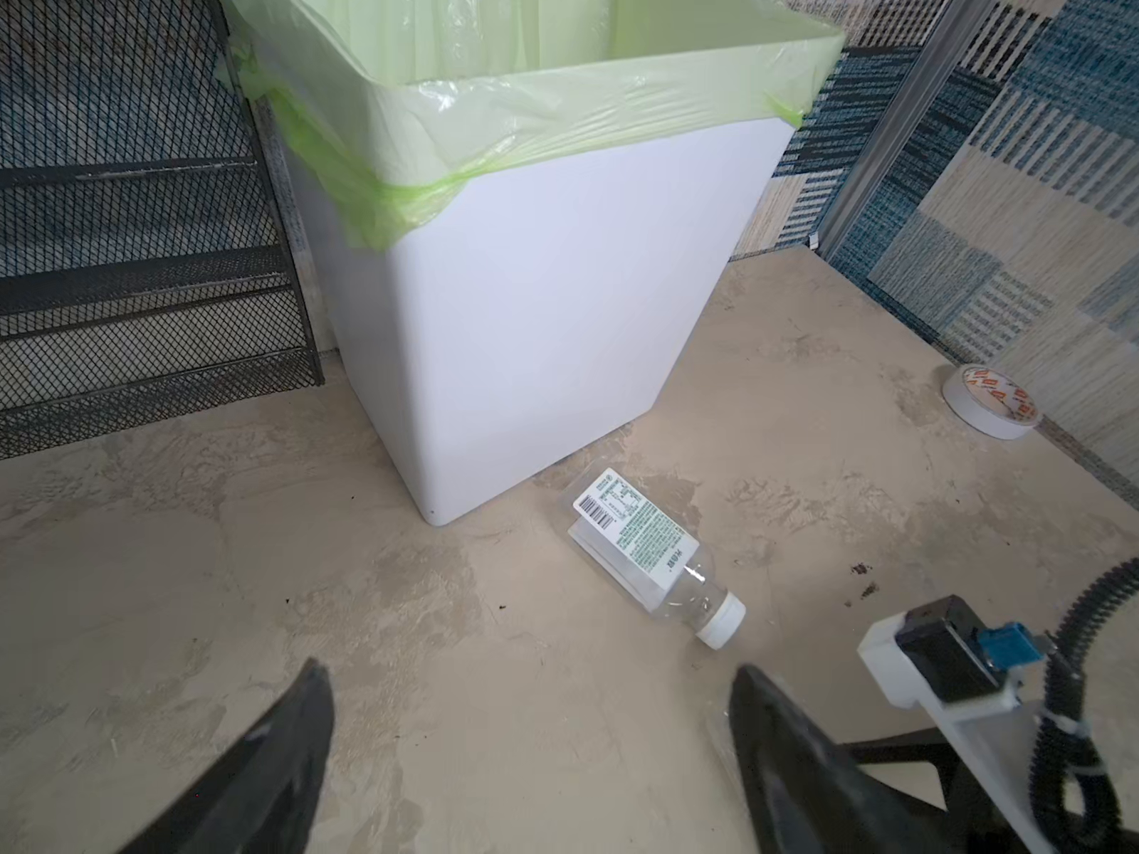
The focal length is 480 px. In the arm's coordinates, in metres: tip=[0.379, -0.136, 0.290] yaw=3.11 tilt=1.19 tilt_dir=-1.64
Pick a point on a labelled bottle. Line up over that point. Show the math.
Labelled bottle: at (643, 546)
Going straight down, the gripper lands at: (481, 807)
Offset right in the picture ≈ 0.115 m
Offset up in the picture ≈ 0.148 m
Picture right, in the arm's axes = (cos(yaw), sin(yaw)) = (cos(3.11), sin(3.11)) = (-1.000, 0.032)
Picture up, in the arm's axes = (-sin(yaw), cos(yaw)) = (-0.032, -1.000)
Move = offset right × picture right + offset up × picture up = 0.115 × (-1.000, 0.032) + 0.148 × (-0.032, -1.000) = (-0.120, -0.144) m
Goal = tip + move = (0.379, -0.136) + (-0.120, -0.144) = (0.259, -0.280) m
Length of the move = √((-0.120)² + (-0.144)²) = 0.187 m
Lined up before moving (within 0.02 m)? 0.187 ≥ 0.02, so no
